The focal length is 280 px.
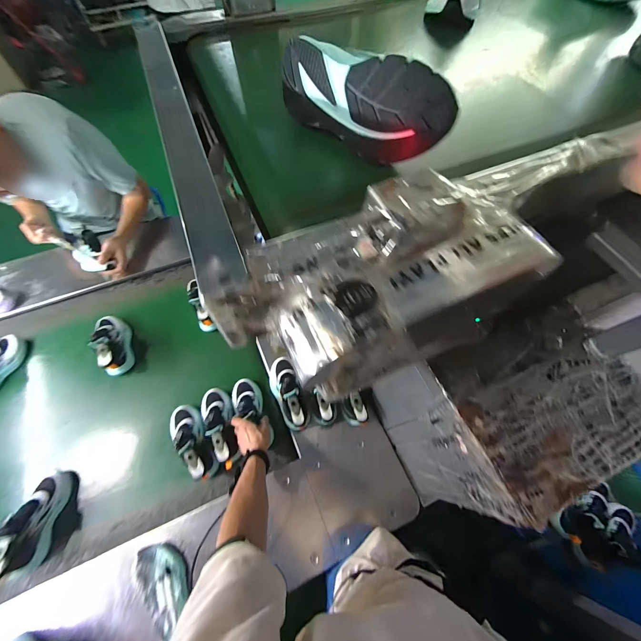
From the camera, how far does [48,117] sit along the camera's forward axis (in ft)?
2.468

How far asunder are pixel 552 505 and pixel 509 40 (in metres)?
0.897

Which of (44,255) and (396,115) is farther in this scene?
(44,255)

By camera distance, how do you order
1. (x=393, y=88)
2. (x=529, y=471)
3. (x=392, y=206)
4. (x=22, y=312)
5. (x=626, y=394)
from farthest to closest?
1. (x=22, y=312)
2. (x=626, y=394)
3. (x=529, y=471)
4. (x=393, y=88)
5. (x=392, y=206)

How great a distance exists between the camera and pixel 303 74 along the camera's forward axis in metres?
0.299

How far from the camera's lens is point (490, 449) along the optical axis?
1.249ft

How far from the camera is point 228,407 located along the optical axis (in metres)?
0.776

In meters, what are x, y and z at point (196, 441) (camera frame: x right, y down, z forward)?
(-0.319, 0.311, 0.712)

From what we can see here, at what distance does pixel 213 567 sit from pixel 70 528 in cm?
67.7

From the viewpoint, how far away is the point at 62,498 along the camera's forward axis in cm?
69.7

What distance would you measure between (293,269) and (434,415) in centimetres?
37.9

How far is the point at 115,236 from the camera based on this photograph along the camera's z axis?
92.1 centimetres

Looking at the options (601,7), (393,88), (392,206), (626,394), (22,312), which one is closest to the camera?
(392,206)

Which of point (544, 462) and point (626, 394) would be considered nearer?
point (544, 462)

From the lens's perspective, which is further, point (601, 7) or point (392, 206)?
point (601, 7)

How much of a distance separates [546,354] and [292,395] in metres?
0.531

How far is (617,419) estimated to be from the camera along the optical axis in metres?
0.409

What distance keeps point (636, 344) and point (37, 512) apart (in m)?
1.208

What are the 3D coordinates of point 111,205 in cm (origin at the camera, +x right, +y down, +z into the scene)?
(-83.3, -45.8, 110.0)

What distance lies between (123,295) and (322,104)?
3.270ft

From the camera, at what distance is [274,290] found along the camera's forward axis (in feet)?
0.779

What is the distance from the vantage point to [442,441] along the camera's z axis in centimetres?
47.7

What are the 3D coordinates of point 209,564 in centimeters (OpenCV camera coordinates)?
(-13.4, 29.4, 33.3)
